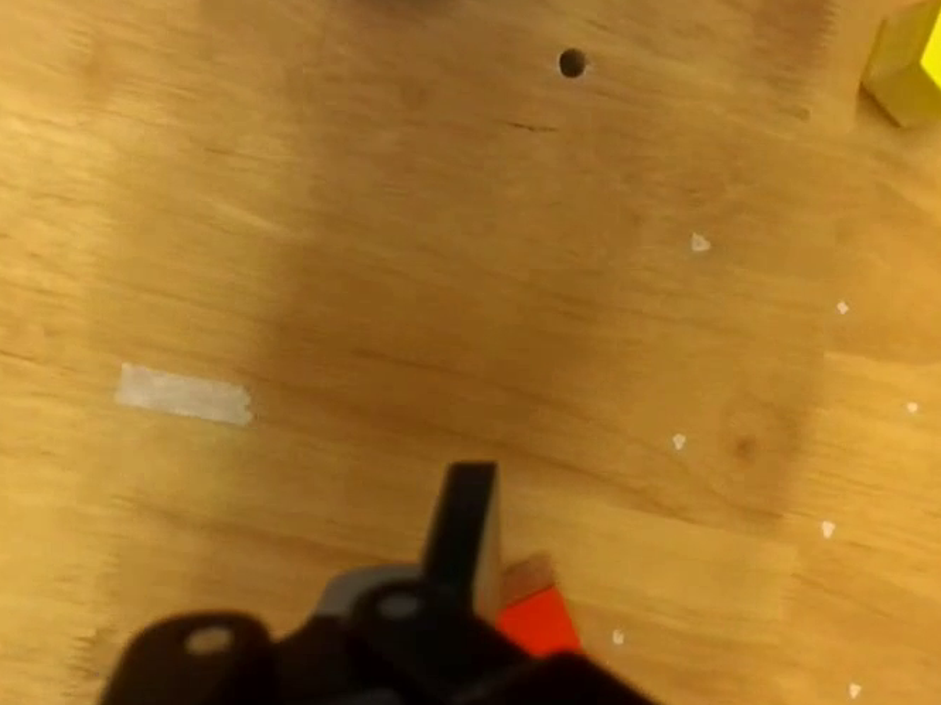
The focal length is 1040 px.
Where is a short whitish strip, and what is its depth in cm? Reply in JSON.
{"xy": [184, 395], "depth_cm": 34.6}
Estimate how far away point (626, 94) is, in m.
0.368
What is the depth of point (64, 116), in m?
0.326
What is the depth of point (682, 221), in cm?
37.9
